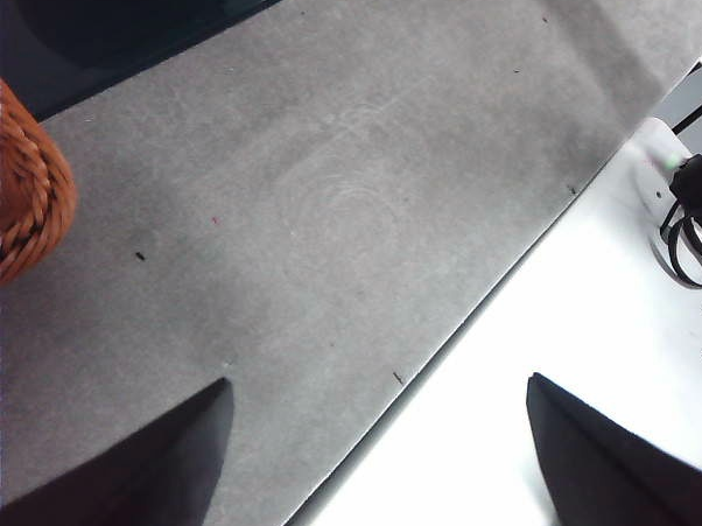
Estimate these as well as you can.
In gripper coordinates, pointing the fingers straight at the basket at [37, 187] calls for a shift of 5 inches to the left and 1 inch up.
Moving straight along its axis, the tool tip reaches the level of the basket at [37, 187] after 4 inches.
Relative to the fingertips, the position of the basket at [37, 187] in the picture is higher.
